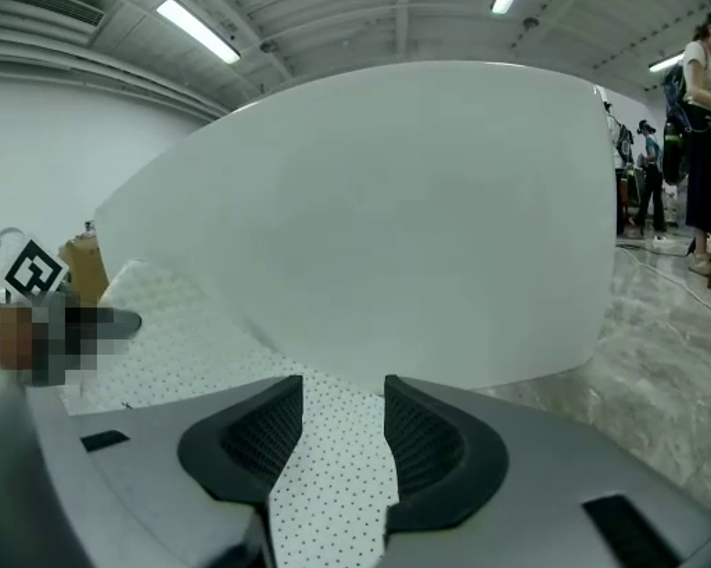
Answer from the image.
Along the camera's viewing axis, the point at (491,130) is 22 cm out.
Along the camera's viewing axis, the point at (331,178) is 27 cm out.
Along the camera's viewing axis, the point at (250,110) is 25 cm out.
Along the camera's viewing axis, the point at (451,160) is 24 cm out.
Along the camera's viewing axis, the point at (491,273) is 29 cm out.
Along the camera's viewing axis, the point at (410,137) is 24 cm out.
